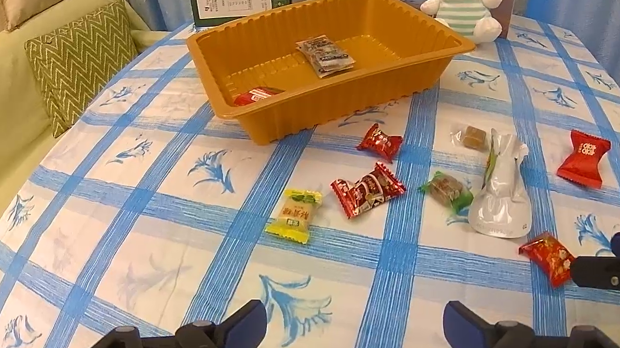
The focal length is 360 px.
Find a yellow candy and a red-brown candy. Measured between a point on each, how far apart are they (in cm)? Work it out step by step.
Yellow candy: at (295, 215), depth ≈ 26.2 cm
Red-brown candy: at (366, 192), depth ≈ 27.3 cm
Gap across the image ≈ 5.6 cm
Depth gap = 27.3 - 26.2 = 1.1 cm
Distance = sqrt(gap across the image^2 + depth gap^2) = sqrt(5.6^2 + 1.1^2) = 5.7 cm
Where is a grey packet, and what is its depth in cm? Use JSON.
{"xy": [326, 55], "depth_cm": 38.8}
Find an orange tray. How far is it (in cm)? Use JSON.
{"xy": [459, 44], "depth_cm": 34.4}
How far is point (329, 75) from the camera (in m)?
0.40
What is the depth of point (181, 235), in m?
0.26
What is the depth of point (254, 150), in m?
0.33
